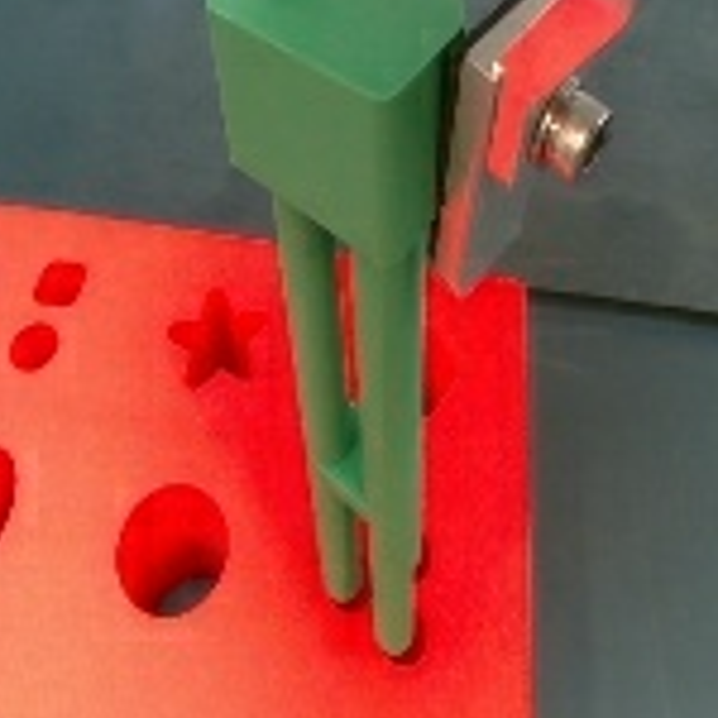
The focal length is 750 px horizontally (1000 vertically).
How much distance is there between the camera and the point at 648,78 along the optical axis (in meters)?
0.340

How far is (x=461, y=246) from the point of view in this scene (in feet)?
0.410

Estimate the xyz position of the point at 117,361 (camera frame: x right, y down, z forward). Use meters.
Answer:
(-0.090, 0.001, 0.275)

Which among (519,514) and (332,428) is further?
(519,514)

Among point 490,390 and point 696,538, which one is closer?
point 490,390

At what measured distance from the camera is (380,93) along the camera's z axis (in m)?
0.113

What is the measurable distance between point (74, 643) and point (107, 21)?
0.750 ft

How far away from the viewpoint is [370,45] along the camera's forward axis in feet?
0.385

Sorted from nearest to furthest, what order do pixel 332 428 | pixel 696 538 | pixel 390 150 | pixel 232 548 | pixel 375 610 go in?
pixel 390 150 < pixel 332 428 < pixel 375 610 < pixel 232 548 < pixel 696 538

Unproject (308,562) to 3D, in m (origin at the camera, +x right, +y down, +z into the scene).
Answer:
(-0.016, 0.048, 0.239)

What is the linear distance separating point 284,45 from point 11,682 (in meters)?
0.173

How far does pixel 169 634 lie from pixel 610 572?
168 mm

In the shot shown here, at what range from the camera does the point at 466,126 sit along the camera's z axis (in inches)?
4.36

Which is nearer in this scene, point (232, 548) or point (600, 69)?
point (232, 548)

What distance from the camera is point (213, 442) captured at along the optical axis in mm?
259

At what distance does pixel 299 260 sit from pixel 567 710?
180 mm

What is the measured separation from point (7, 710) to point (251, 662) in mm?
70

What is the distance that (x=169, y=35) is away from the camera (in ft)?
1.149

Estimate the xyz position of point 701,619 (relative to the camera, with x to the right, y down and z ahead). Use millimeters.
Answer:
(128, 73, 288)

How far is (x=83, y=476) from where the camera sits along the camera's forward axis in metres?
0.251

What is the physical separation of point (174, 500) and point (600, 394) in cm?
18.9

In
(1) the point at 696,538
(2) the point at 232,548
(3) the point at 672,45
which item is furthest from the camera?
(3) the point at 672,45

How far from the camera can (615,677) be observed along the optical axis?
0.276m
